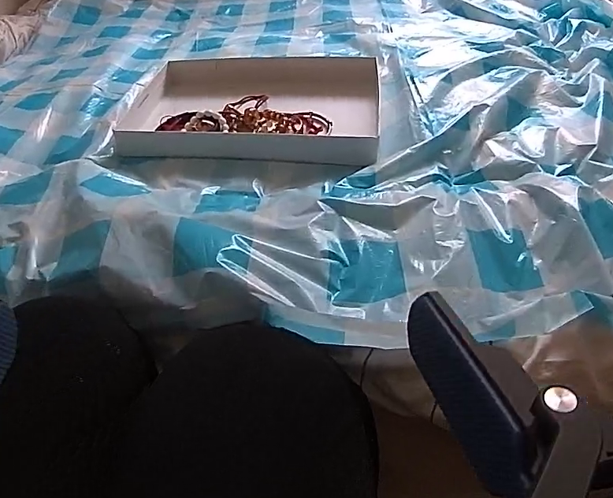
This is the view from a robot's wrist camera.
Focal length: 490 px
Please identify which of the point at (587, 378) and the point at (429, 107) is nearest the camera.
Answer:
the point at (587, 378)
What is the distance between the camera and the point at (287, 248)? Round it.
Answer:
approx. 35cm
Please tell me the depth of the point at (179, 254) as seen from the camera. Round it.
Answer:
approx. 33cm
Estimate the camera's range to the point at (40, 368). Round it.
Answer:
approx. 26cm
